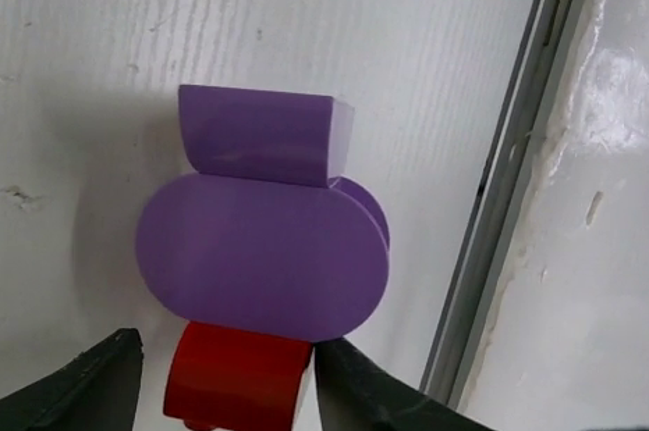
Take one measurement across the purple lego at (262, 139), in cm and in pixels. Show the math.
Physical span ≈ 1.9 cm
Edge pixels: (258, 178), (267, 92)
Span in pixels = √((267 - 258)² + (178 - 92)²) = 86 px
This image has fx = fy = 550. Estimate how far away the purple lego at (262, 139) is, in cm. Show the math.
Distance = focal length · physical span / span in pixels = 550 · 1.9 / 86 = 12.2 cm
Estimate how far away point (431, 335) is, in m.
0.25
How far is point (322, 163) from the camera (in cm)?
11.9
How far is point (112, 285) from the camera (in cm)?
16.3
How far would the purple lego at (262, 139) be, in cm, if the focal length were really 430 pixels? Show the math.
Distance = focal length · physical span / span in pixels = 430 · 1.9 / 86 = 9.5 cm
